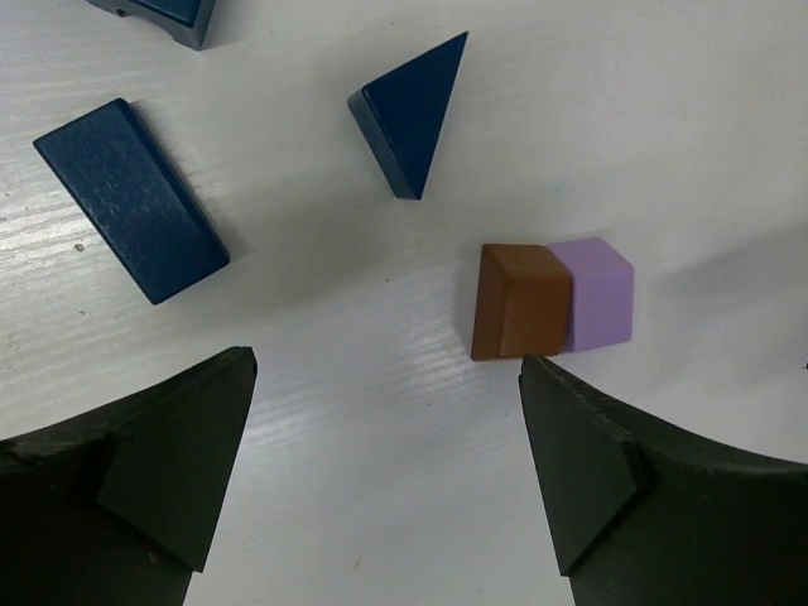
* **the dark blue block at [105, 157] depth along approach from fingertips:** 1.9 inches
* **the brown-orange block at [525, 284] depth along approach from fingertips:** 1.9 inches
* **the lavender block at [601, 314] depth along approach from fingertips:** 1.9 inches
* **the lavender block at [601, 314] lateral position vs fingertips:** Right 3.5 inches
* **L/R of the dark blue block at [105, 157] w.r.t. gripper:** Left
* **lateral gap from the fingertips to the brown-orange block at [525, 284]:** Right 2.1 inches
